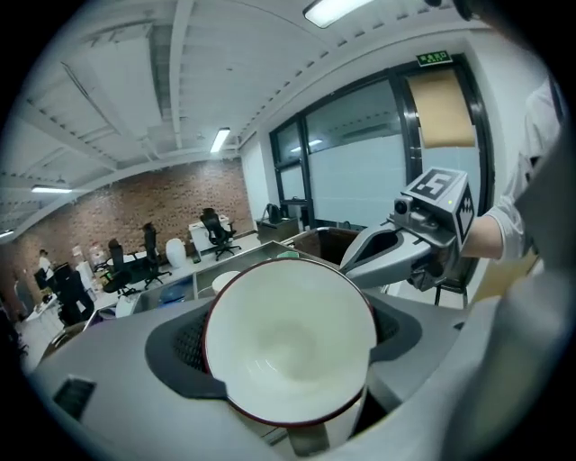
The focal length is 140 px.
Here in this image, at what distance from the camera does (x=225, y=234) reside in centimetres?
273.7

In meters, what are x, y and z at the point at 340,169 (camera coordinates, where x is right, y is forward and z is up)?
(0.808, 1.962, 0.941)

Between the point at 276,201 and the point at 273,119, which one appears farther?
the point at 276,201

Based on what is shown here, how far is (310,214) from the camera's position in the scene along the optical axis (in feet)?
8.842

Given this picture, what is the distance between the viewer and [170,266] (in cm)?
270.2

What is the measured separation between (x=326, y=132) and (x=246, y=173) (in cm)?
256.5

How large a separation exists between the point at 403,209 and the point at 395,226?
2.5cm

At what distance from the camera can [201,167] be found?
10.215 feet

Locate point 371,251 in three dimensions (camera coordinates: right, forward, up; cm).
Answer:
(11.0, 16.5, -3.0)

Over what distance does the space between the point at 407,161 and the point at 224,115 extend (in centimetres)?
311.5

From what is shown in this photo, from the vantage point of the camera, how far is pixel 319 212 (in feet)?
8.486

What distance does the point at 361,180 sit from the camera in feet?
5.778

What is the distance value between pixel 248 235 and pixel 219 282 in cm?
387.3

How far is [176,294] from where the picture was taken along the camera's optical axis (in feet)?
1.171

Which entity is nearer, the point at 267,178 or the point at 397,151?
the point at 397,151

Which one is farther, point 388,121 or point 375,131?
point 375,131

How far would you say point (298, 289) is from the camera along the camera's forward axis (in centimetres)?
9.0

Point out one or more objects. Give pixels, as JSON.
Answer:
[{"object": "white cup", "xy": [289, 347]}]
